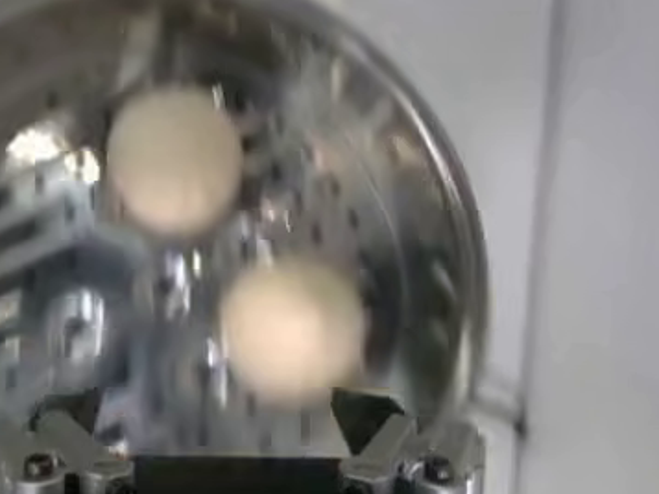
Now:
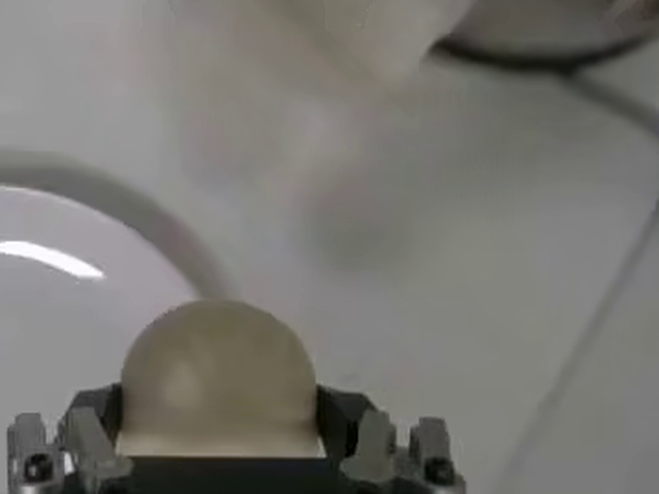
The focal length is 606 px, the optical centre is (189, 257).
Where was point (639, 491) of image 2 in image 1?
out of view
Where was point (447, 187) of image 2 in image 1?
out of view
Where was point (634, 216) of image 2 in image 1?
[499, 455]
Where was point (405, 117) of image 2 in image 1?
hidden
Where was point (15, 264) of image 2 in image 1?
out of view
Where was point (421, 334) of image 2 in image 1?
out of view
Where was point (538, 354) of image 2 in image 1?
out of view
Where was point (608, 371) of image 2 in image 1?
out of view
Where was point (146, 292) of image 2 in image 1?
out of view
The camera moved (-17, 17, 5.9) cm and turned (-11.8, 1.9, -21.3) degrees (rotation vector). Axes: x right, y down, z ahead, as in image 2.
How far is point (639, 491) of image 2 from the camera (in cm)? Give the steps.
Same point in image 1: out of view, so can't triangulate
Estimated depth ~ 48.6 cm
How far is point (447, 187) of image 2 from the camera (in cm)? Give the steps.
Same point in image 1: out of view, so can't triangulate
Estimated depth ~ 44.0 cm
